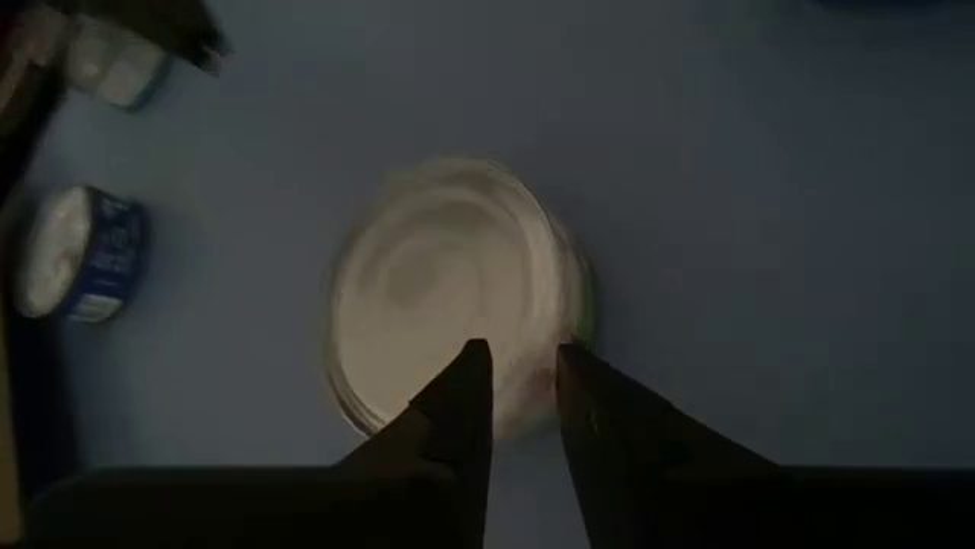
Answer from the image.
- How far is the blue-labelled tin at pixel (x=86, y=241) laterally from where the fingertips are?
- Left: 23.6 cm
